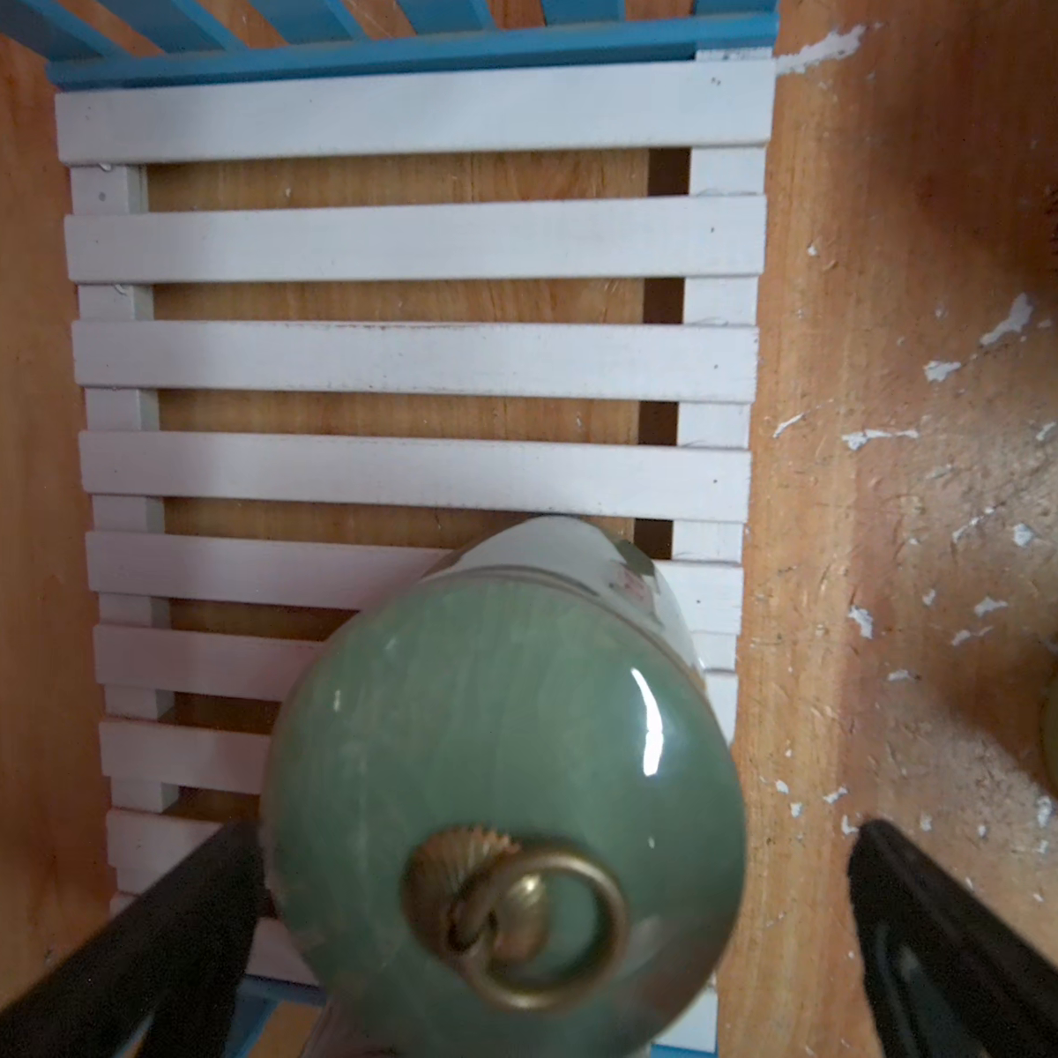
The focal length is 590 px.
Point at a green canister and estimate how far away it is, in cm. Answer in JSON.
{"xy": [505, 799], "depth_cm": 8.2}
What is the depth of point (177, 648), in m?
0.197
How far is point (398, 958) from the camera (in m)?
0.087
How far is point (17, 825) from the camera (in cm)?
23.5
